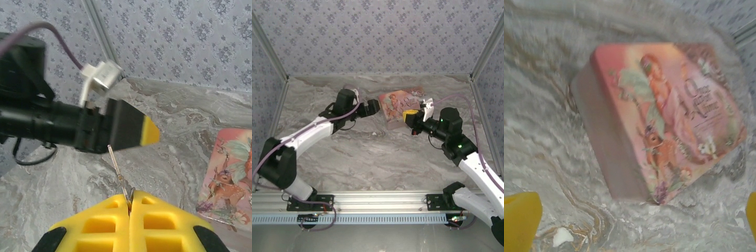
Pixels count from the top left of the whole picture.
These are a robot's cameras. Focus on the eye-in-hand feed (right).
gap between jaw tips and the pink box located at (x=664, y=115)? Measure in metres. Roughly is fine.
Distance is 0.16 metres.

